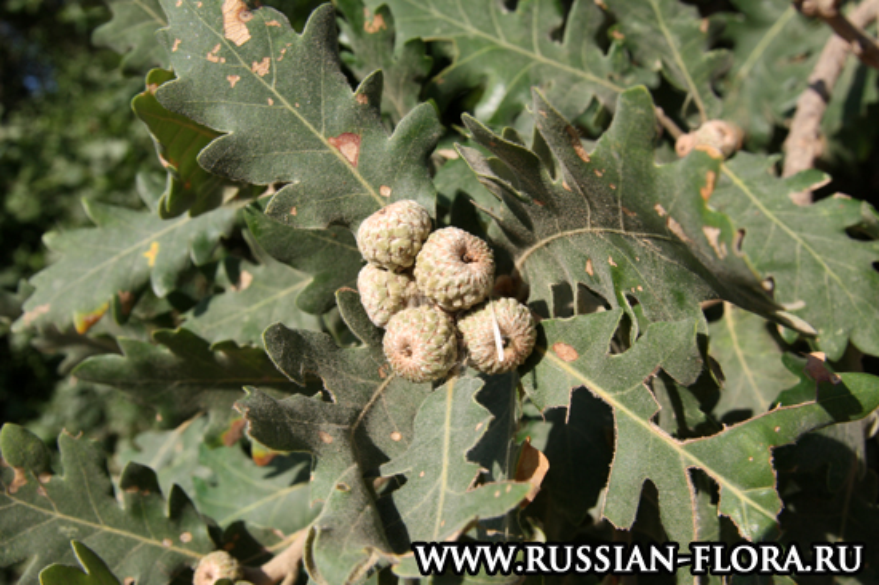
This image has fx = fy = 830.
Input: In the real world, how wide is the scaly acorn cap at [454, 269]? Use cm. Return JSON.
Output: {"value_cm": 1.5}
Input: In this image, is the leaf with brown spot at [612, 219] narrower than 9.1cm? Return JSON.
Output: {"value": true}
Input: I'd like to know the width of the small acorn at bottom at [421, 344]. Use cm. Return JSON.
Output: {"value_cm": 1.4}
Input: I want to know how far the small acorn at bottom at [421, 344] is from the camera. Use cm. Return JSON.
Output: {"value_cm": 15.3}
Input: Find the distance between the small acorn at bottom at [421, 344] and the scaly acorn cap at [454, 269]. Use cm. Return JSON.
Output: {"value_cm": 1.5}
